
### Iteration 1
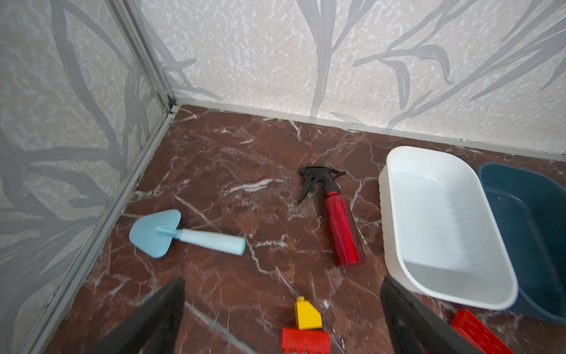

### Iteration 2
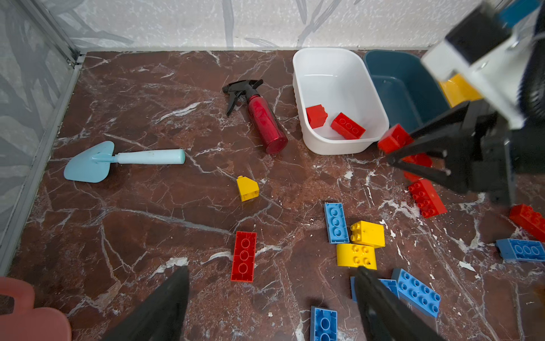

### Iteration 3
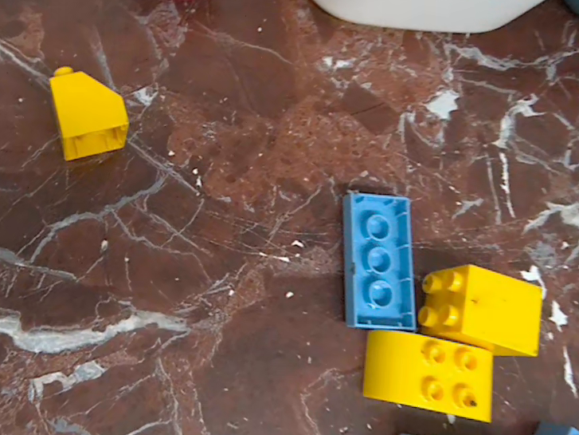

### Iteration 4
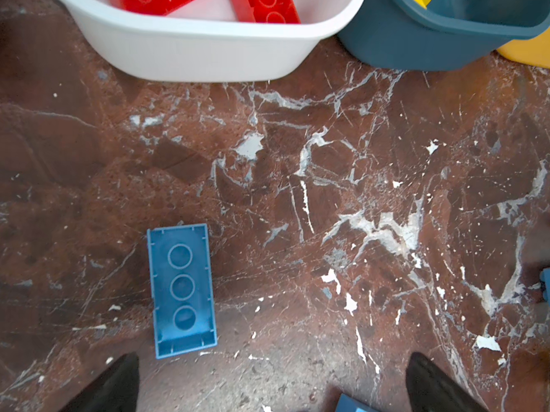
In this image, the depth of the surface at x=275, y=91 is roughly 0.200 meters.
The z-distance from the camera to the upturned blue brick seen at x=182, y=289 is 0.155 meters.
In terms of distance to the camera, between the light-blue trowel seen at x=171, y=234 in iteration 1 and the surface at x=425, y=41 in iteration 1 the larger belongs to the surface at x=425, y=41 in iteration 1.
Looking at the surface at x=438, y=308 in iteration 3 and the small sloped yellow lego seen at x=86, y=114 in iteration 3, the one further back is the surface at x=438, y=308 in iteration 3.
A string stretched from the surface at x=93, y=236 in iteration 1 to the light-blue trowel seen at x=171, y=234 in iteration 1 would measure 0.186 meters.
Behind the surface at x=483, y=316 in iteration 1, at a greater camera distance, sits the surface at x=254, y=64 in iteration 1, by 0.132 meters.
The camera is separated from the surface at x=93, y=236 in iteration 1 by 0.372 meters.
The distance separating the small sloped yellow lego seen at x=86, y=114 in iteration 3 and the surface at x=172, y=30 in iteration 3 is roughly 0.083 meters.
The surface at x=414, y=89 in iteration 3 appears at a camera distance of 0.341 meters.
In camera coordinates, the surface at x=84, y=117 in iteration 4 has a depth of 0.161 meters.
